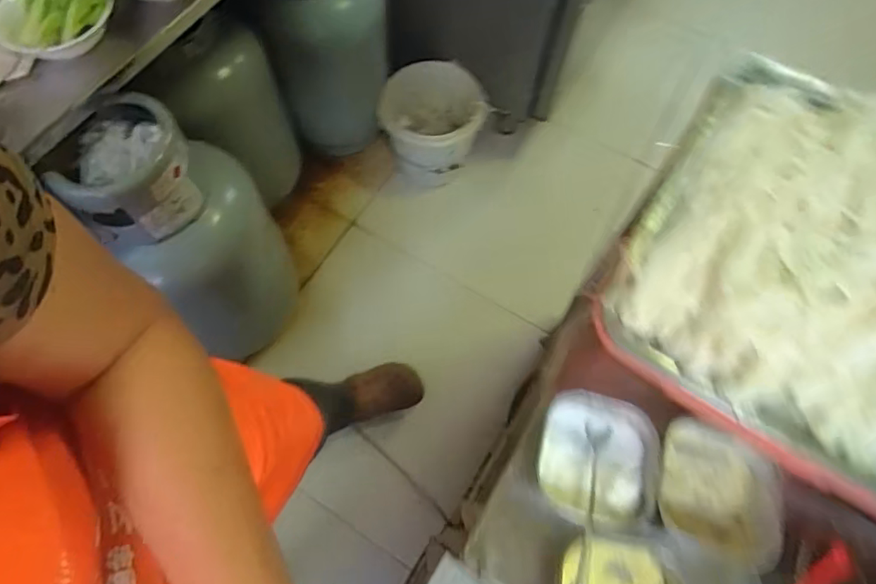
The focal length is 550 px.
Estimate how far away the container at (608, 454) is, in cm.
50.8
